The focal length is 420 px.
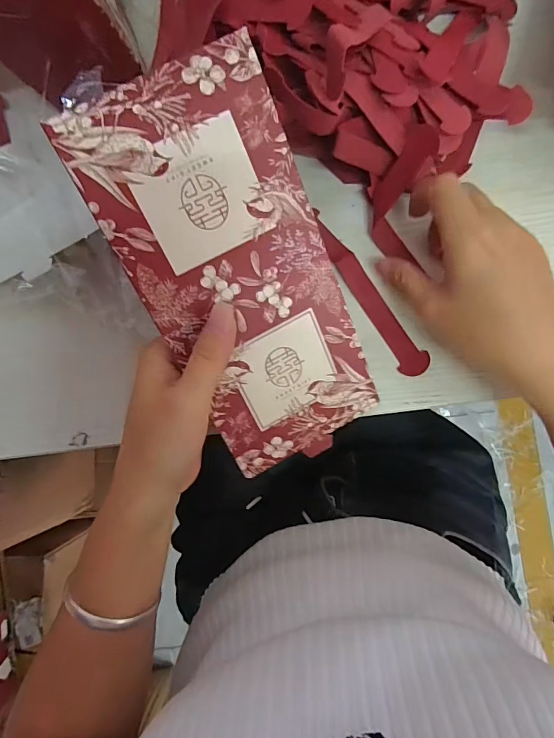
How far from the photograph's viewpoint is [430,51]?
250mm

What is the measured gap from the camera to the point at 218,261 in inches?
8.42

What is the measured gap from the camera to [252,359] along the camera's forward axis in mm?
237

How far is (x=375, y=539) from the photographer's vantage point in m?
0.324

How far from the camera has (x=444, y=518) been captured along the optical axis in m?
0.403

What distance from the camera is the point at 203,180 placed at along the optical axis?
20.1cm

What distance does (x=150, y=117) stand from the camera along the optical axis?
0.616 ft

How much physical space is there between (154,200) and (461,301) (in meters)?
0.167

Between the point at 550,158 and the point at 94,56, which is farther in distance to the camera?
the point at 550,158

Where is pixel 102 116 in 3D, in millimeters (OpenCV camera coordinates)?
(-77, -111, 184)

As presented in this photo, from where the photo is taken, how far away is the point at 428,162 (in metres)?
0.253

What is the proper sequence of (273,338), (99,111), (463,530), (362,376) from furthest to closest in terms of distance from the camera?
(463,530) > (362,376) > (273,338) > (99,111)

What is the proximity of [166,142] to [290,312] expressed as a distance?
10.2 centimetres

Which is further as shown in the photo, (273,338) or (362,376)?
(362,376)

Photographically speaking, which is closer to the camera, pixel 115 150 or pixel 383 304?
pixel 115 150

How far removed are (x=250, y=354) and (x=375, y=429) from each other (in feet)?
0.773

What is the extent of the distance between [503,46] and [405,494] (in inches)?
14.14

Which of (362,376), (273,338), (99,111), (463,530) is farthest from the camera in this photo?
(463,530)

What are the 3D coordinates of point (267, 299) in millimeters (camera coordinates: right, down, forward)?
(-5, -38, 228)

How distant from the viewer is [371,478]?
0.416 m

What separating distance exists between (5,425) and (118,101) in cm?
22.7

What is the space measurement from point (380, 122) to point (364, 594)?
302 millimetres

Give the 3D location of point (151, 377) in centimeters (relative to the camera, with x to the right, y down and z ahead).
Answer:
(-6.6, 0.5, 22.1)
